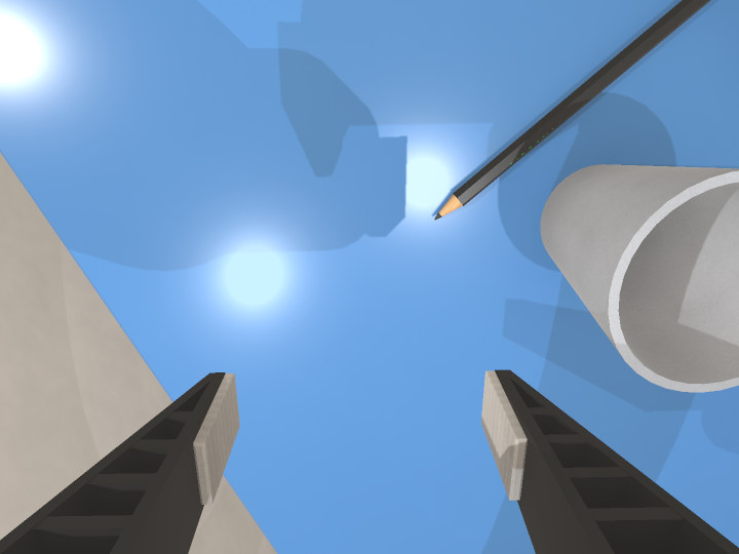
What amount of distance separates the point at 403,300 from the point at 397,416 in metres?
0.060

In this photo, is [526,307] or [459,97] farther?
[526,307]

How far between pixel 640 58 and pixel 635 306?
0.313ft

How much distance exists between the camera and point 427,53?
198mm

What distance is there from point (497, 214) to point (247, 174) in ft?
0.341

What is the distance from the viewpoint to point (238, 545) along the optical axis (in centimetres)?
81.2

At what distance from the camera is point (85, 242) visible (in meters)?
0.215

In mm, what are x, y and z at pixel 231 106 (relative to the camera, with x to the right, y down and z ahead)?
(-53, -65, 200)

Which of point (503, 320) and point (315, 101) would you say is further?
point (503, 320)

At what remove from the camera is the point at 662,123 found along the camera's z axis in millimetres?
211

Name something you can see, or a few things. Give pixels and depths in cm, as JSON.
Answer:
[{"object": "cup", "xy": [664, 272], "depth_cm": 20.6}, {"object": "pencil", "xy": [573, 103], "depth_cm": 20.0}]

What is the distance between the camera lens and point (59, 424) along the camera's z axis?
57.2 centimetres

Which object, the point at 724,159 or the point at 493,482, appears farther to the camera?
the point at 493,482

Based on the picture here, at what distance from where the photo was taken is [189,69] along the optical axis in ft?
0.640

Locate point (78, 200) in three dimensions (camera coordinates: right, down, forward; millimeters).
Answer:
(-116, -30, 209)

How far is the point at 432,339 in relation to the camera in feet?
0.785

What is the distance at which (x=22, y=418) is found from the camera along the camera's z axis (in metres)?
0.529

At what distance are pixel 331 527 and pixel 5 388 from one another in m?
0.427
